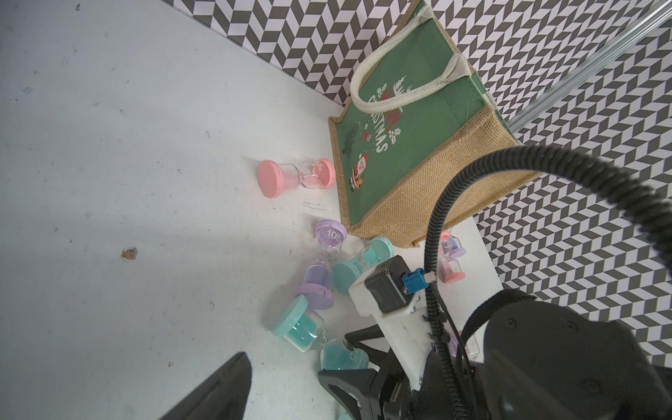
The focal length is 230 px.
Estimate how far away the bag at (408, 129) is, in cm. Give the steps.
Real span ≈ 23.6 cm
Edge pixels: (339, 198), (471, 67)
Apparent span = √((471 − 339)² + (198 − 67)²) = 186 px
Depth = focal length × real span ÷ apparent span = 230 × 23.6 ÷ 186 = 29.2 cm
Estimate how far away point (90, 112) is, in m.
0.23
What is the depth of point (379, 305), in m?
0.19
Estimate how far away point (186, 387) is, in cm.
18.6
